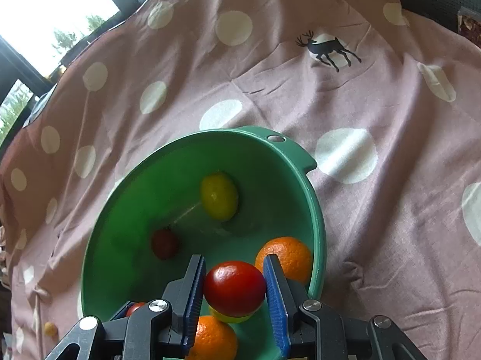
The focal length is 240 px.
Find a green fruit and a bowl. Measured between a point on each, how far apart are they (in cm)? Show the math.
Green fruit: pixel (218, 190), depth ≈ 21.2 cm
Bowl: pixel (267, 166), depth ≈ 17.2 cm
Gap in the image plane ≈ 4.2 cm
Depth gap = 21.2 - 17.2 = 4.0 cm
Total distance = √(gap in the image plane² + depth gap²) = √(4.2² + 4.0²) = 5.8 cm
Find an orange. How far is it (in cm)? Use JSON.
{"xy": [213, 350], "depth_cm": 14.0}
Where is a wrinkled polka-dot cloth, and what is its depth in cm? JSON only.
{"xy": [284, 34], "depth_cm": 30.8}
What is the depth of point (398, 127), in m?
0.18
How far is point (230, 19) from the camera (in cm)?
33.1
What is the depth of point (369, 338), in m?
0.06
